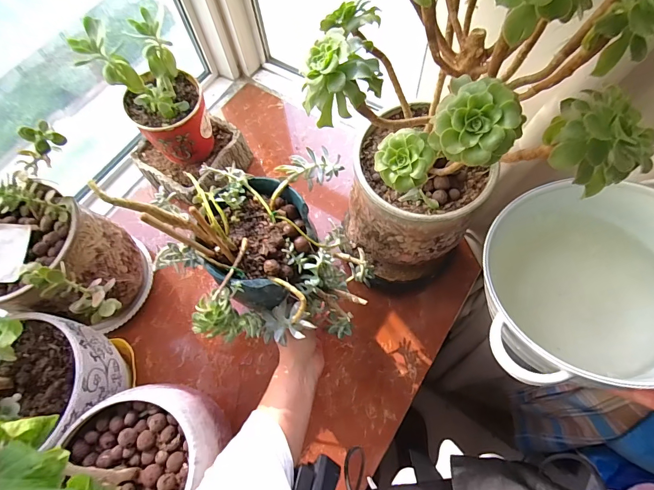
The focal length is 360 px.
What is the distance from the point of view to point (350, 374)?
0.61 metres

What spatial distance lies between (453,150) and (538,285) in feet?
0.72

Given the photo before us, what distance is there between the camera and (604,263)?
357 mm

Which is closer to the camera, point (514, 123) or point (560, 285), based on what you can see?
point (514, 123)

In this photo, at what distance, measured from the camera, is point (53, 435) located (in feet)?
1.37

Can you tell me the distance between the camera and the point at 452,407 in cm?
123.5

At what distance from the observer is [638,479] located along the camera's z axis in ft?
2.38

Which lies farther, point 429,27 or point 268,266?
point 268,266

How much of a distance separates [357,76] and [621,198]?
0.944 ft

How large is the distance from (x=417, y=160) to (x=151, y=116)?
1.705ft

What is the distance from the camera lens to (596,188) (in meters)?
0.26

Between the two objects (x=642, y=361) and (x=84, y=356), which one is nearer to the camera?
(x=642, y=361)

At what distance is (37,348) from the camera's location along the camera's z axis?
0.48 meters

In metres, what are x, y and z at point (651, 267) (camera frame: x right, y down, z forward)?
(0.319, 0.022, 0.345)

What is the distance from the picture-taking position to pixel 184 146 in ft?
2.09

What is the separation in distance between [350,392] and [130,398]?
0.33 meters

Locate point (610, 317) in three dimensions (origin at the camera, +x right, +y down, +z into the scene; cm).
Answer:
(27.5, 7.1, 34.2)

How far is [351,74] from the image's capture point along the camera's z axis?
10.27 inches

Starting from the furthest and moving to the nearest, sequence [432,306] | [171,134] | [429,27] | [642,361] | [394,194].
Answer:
[432,306] → [171,134] → [394,194] → [642,361] → [429,27]

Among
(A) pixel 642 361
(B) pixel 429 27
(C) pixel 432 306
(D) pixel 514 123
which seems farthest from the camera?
(C) pixel 432 306

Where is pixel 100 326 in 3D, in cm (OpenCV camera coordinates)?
(-38.1, 13.8, 60.9)

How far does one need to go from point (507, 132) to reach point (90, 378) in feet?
1.75

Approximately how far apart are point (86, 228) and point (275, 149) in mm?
404
